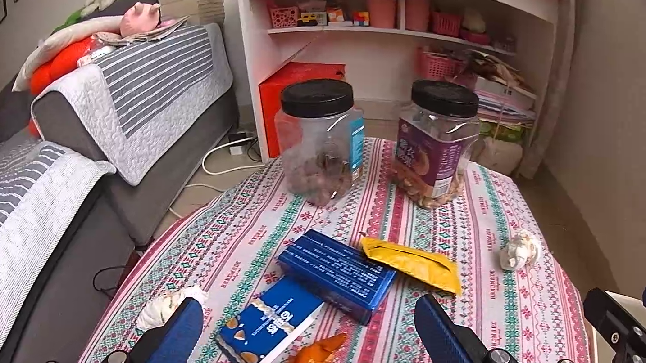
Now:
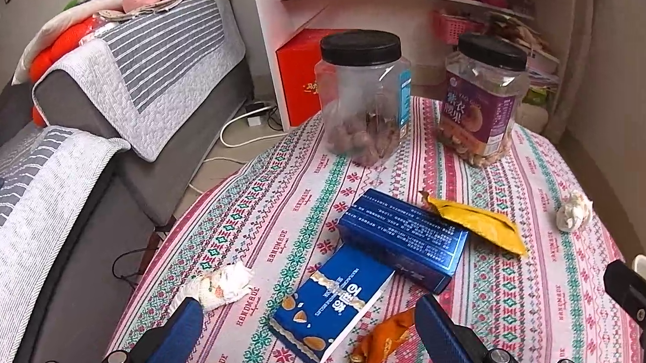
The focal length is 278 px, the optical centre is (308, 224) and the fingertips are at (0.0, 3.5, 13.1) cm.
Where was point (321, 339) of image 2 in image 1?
[254, 355]
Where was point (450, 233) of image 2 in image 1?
[377, 272]
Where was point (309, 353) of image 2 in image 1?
out of view
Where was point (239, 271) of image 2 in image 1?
[196, 293]
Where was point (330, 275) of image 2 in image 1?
[269, 302]
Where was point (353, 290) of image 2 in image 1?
[286, 316]
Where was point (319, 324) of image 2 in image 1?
[254, 342]
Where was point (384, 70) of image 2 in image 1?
[335, 121]
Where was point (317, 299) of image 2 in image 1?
[255, 322]
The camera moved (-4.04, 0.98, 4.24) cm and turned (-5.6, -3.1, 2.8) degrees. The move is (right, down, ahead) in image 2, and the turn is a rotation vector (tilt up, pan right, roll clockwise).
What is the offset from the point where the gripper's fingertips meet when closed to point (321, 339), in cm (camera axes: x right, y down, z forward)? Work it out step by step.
In image 1: (254, 355)
Lens distortion: too large to triangulate
Estimated depth ≈ 19.9 cm
Right of the camera ≈ 1.0 cm
Down from the camera ≈ 8.8 cm
From the fingertips = (right, down, depth) - fingertips = (1.0, 8.8, 19.9) - (0.0, 3.5, 13.1) = (1.0, 5.3, 6.8) cm
Between the fingers? no
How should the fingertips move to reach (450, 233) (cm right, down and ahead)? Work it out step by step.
In image 1: (377, 272)
Lens distortion: too large to triangulate
Estimated depth ≈ 21.9 cm
Right of the camera ≈ 12.3 cm
Down from the camera ≈ 0.8 cm
From the fingertips = (right, down, depth) - fingertips = (12.3, 0.8, 21.9) - (0.0, 3.5, 13.1) = (12.3, -2.7, 8.8) cm
Between the fingers? no
